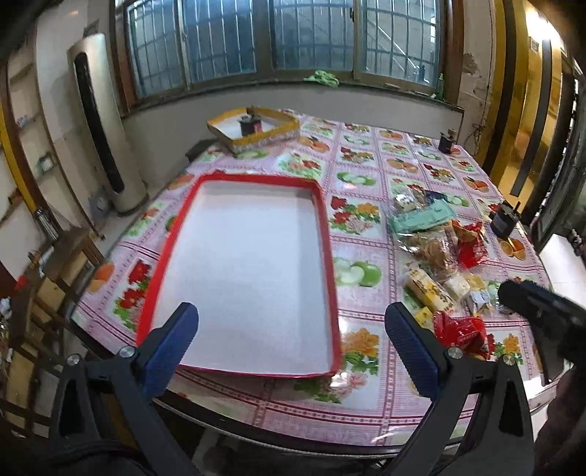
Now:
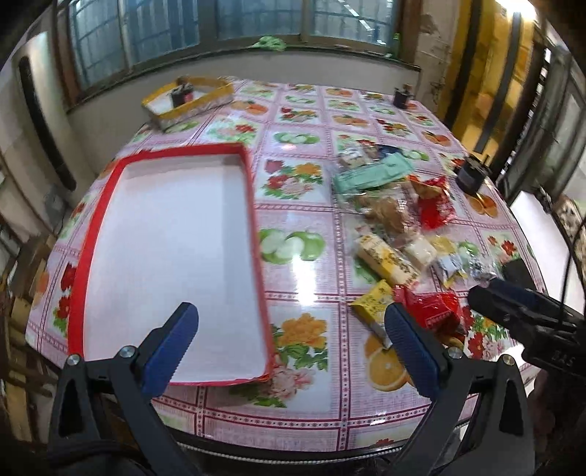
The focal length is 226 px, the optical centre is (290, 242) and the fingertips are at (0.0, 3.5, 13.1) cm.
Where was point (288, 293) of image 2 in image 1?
[349, 311]
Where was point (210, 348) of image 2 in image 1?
[282, 348]
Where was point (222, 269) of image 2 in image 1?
[296, 284]
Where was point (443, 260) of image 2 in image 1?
[474, 295]
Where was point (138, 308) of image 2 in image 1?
[213, 309]
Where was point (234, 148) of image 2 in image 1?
[307, 183]
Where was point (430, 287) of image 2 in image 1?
[462, 315]
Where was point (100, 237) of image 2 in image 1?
[178, 242]
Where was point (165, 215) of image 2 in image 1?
[244, 233]
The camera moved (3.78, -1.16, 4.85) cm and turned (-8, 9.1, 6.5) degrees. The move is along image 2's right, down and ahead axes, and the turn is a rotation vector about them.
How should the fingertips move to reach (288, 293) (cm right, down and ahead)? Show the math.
Same point in image 1: (349, 311)
Lens distortion: too large to triangulate
Depth by eye ≈ 21.8 cm
Right of the camera = (x - centre x) × depth / focal length = (288 - 290) × 21.8 / 226 = -0.2 cm
Down from the camera = (y - centre y) × depth / focal length = (293 - 242) × 21.8 / 226 = 4.9 cm
From the fingertips = (right, down, depth) - fingertips = (-0.2, 4.9, 21.8) - (0.0, 3.5, 13.1) = (-0.2, 1.4, 8.7) cm
Would closing now pinch that exact spot? no
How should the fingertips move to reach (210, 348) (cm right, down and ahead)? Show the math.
Same point in image 1: (282, 348)
Lens distortion: too large to triangulate
Depth by eye ≈ 17.1 cm
Right of the camera ≈ -6.9 cm
Down from the camera ≈ 9.2 cm
From the fingertips = (right, down, depth) - fingertips = (-6.9, 9.2, 17.1) - (0.0, 3.5, 13.1) = (-6.9, 5.7, 4.0) cm
Would closing now pinch that exact spot? no
